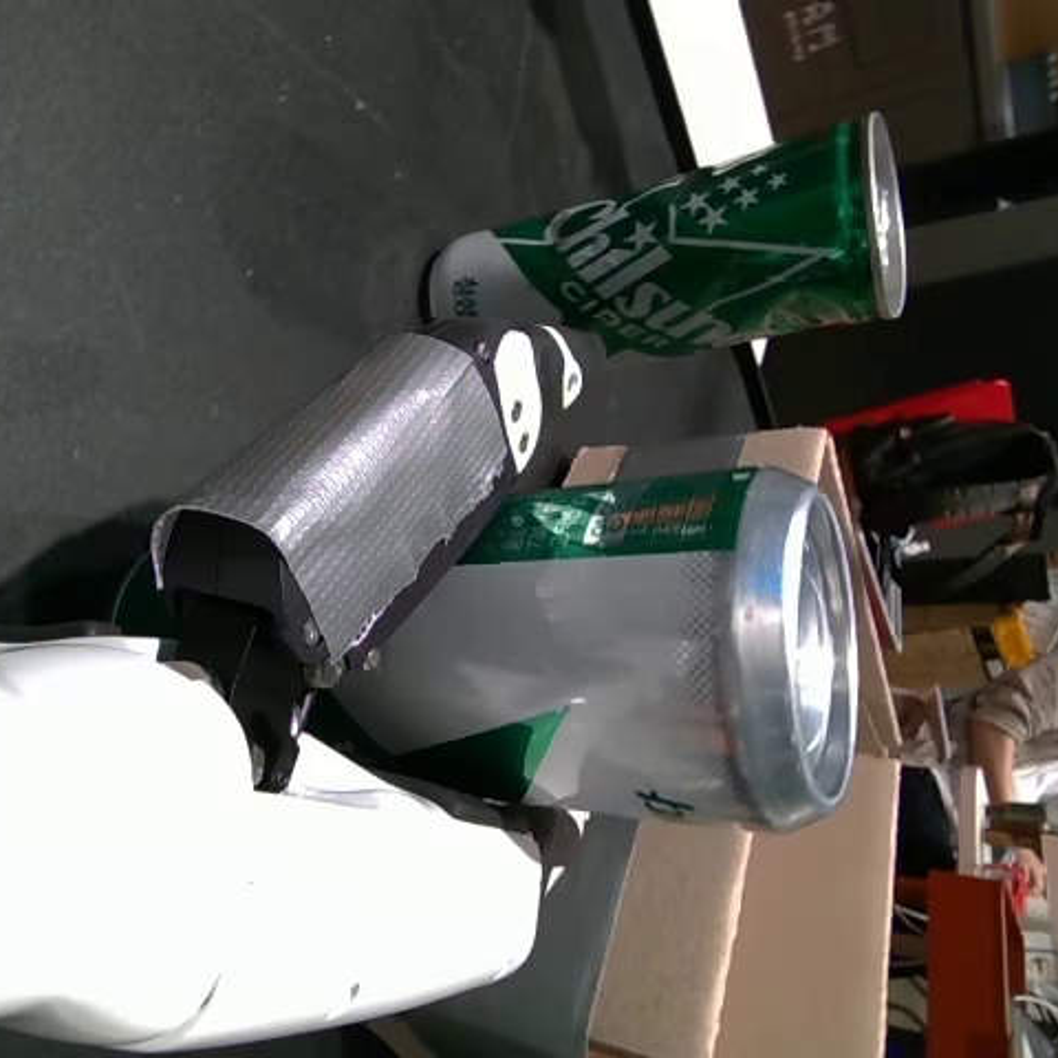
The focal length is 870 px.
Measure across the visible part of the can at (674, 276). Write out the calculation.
Actual size ≈ 4.7 cm
Endpoints: (648, 188), (696, 348)
Size in pixels = √((696 - 648)² + (348 - 188)²) = 167 px
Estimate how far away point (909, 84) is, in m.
2.36
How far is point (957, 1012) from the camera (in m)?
1.12
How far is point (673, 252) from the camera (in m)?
0.23
